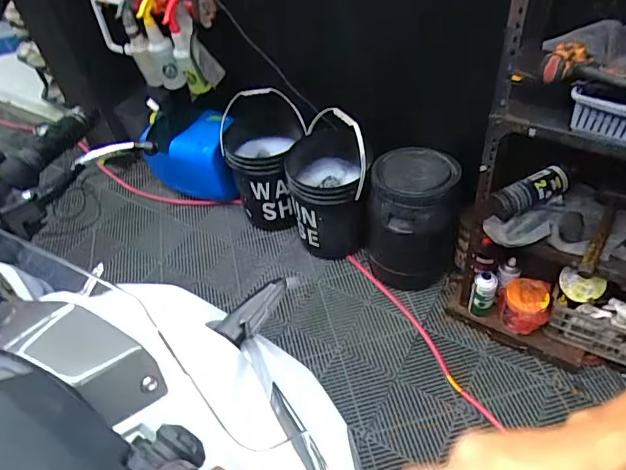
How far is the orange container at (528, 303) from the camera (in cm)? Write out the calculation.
Endpoints: (525, 277), (525, 335)
Physical span ~ 17.3 cm
Span in pixels = 335 - 277 = 58 px
Focal length ~ 480 px
Distance = focal length * physical span / span in pixels = 480 * 17.3 / 58 = 143.2 cm
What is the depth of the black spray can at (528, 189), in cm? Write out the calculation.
Endpoints: (487, 212), (567, 174)
Physical span ~ 23.8 cm
Span in pixels = sqrt((567 - 487)**2 + (212 - 174)**2) = 89 px
Distance = focal length * physical span / span in pixels = 480 * 23.8 / 89 = 128.4 cm
